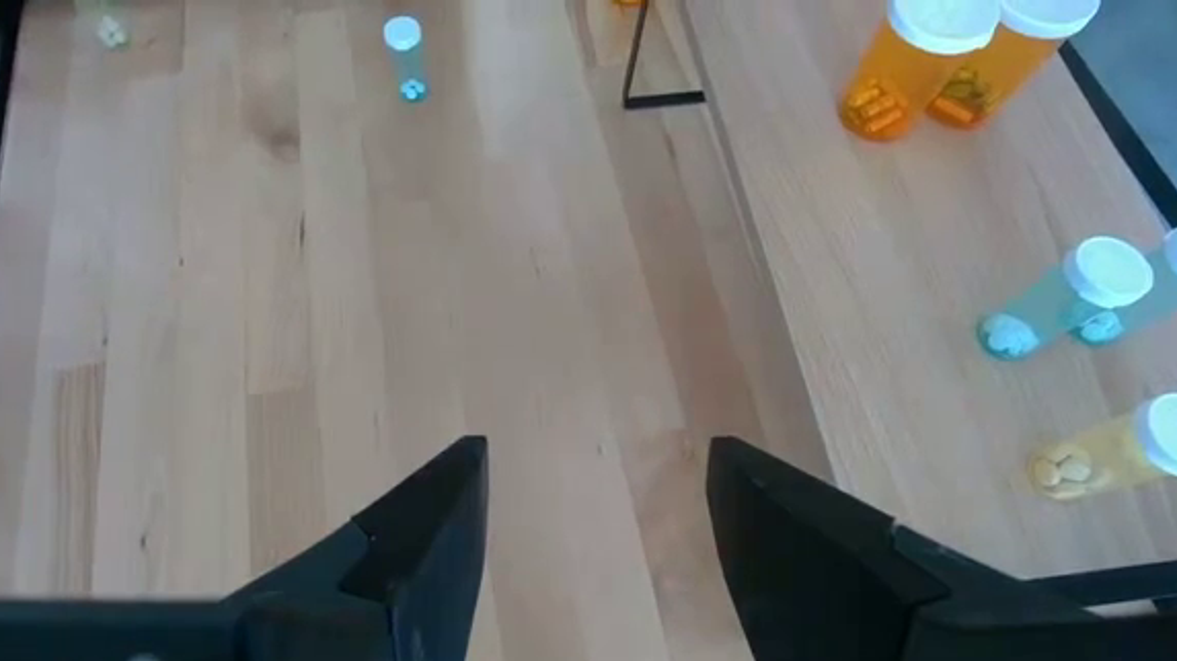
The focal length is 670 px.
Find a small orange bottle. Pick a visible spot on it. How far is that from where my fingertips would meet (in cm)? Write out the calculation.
Where the fingertips would meet: pixel (593, 478), depth ~ 10.9 cm
Small orange bottle: pixel (906, 79), depth ~ 31.6 cm
Ahead = object depth - fingertip depth = 31.6 - 10.9 = 20.7 cm
Right of the fingertips ~ 17.2 cm
Down from the fingertips ~ -15.7 cm
Straight-line distance = sqrt(ahead**2 + right**2 + down**2) = sqrt(20.7**2 + 17.2**2 + (-15.7)**2) = 31.2 cm
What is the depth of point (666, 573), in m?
0.392
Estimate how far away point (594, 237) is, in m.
0.489
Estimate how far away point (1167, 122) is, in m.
1.595
